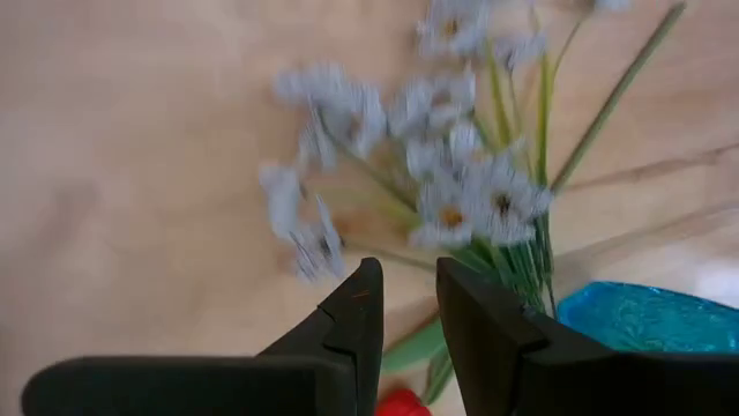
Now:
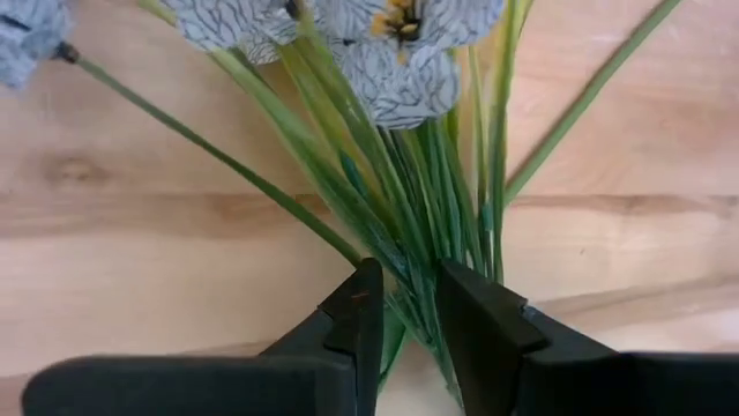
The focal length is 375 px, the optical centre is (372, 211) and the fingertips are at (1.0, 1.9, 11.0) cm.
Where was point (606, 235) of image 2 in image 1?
[622, 198]
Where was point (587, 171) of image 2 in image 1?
[606, 160]
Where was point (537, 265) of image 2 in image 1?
[576, 226]
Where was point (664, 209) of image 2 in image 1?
[664, 172]
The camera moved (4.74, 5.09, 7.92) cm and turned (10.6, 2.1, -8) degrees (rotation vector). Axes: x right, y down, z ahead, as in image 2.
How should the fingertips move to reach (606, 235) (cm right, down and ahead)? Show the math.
Match in image 1: (622, 198)
Lens distortion: small
Corrected for the turn = (622, 198) rotated by (-10.6, -2.1, 8) degrees = (602, 301)
Shift in y = 301 - 235 = 66 px
Pixels from centre = 301 - 211 = 90 px
Depth = (focal length * move down - pixels from centre * move ahead) / shift = (375 * 5.09 - 90 * 7.92) / 66 = (1908.75 - 712.8) / 66 = 1195.95 / 66 = 18.1 cm
Right of the camera ~ 11.4 cm
Down from the camera ~ 1.1 cm
Offset = (right, down, depth) - fingertips = (11.4, 1.1, 18.1) - (1.0, 1.9, 11.0) = (10.4, -0.8, 7.1) cm
Would closing now pinch that exact spot? no
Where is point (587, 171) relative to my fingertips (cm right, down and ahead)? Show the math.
Match in image 1: (606, 160)
Lens distortion: small
Corrected for the turn = (606, 160) rotated by (-10.6, -2.1, 8) degrees = (587, 261)
Shift in y = 261 - 171 = 90 px
Pixels from centre = 261 - 211 = 50 px
Depth = (focal length * move down - pixels from centre * move ahead) / shift = (375 * 5.09 - 50 * 7.92) / 90 = (1908.75 - 396) / 90 = 1512.75 / 90 = 16.8 cm
Right of the camera = (x - centre x) * depth / focal length = (587 - 372) * 16.8 / 375 = 9.6 cm
Down from the camera = (y - centre y) * depth / focal length = (171 - 211) * 16.8 / 375 = -1.8 cm
Offset = (right, down, depth) - fingertips = (9.6, -1.8, 16.8) - (1.0, 1.9, 11.0) = (8.6, -3.7, 5.8) cm
Would closing now pinch that exact spot? no
